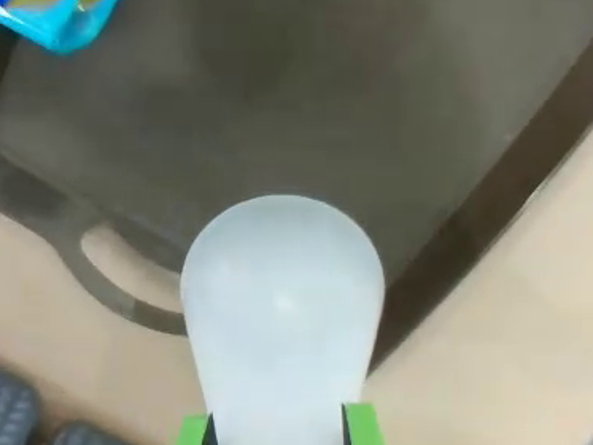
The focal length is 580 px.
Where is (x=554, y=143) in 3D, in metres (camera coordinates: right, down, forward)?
(0.133, -0.043, 0.277)

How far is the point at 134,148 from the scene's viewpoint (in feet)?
0.996

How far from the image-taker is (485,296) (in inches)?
13.57

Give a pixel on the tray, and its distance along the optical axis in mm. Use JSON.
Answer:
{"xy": [383, 105], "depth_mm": 291}

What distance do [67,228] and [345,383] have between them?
213 millimetres

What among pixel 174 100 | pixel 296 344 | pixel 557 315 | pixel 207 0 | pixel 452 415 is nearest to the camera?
pixel 296 344

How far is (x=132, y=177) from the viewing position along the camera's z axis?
1.023 ft

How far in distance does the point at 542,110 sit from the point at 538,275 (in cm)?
10.6

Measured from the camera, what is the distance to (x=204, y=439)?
0.129 meters

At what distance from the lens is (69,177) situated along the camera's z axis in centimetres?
31.2

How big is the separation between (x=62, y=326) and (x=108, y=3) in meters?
0.219

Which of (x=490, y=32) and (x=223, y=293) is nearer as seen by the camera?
(x=223, y=293)

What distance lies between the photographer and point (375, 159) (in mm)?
304

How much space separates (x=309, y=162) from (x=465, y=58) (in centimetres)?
9.9

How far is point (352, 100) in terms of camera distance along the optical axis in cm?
29.1

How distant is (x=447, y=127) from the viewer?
0.967 feet

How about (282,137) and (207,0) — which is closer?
(207,0)

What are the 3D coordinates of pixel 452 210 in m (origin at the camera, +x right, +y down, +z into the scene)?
(0.087, -0.008, 0.315)

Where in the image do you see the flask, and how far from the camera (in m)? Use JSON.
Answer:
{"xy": [280, 302], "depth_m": 0.175}
